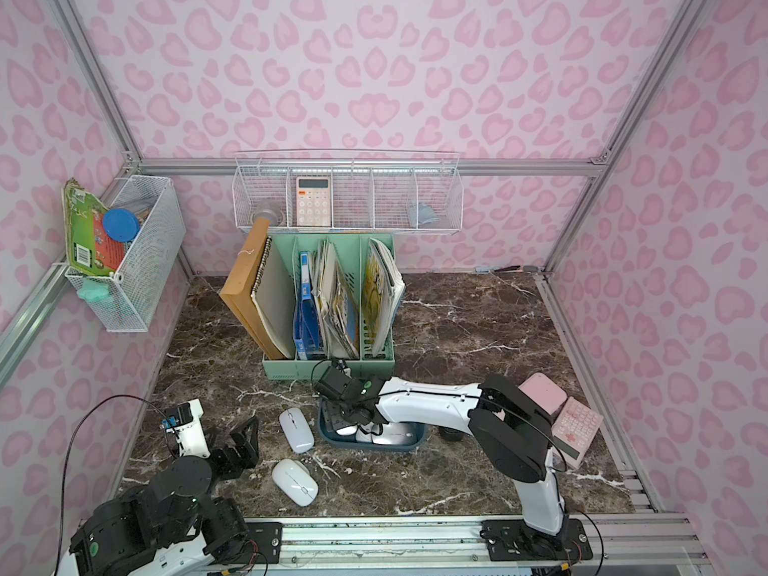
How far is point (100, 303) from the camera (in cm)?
74.7
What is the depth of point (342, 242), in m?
0.949
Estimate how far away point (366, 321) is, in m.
1.087
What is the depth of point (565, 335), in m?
1.096
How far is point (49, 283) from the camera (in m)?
0.673
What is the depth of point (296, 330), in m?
0.885
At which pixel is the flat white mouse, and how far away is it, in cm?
(293, 479), 79.7 cm
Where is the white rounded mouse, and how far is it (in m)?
(300, 436), 0.877 m
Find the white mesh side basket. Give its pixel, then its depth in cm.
(130, 305), 75.7 cm
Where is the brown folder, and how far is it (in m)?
(236, 292), 0.737 m
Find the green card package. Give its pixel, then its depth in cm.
(88, 247), 70.3 cm
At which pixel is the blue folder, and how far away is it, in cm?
(307, 328), 95.2 cm
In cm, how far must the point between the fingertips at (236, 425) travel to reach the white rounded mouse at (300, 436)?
22.6
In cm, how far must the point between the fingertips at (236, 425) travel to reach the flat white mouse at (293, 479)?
20.3
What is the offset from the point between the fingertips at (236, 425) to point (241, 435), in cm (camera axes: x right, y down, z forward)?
3.6, -1.6, -9.6
